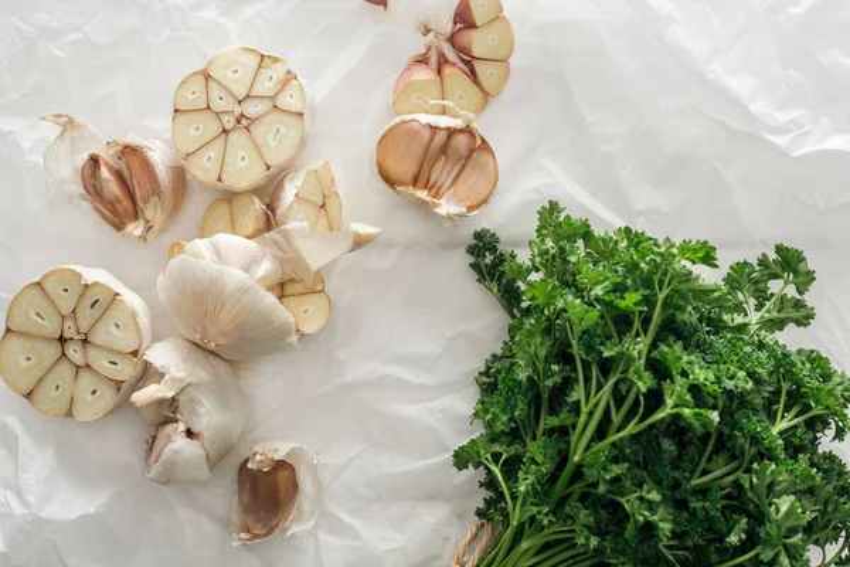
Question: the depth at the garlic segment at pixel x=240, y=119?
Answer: 48.3cm

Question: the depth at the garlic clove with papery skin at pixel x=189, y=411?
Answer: 47.4cm

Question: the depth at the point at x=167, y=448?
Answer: 47.1cm

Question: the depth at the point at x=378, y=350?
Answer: 50.4cm

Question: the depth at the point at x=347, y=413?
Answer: 50.1cm

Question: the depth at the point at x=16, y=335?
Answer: 47.7cm

